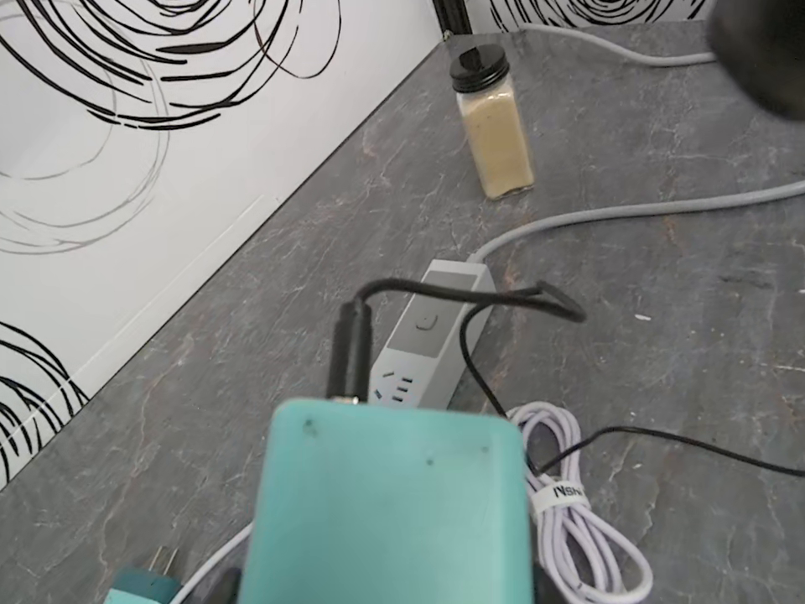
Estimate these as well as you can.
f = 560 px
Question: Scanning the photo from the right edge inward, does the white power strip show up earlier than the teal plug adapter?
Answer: Yes.

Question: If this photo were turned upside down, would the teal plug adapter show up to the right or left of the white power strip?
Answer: Right.

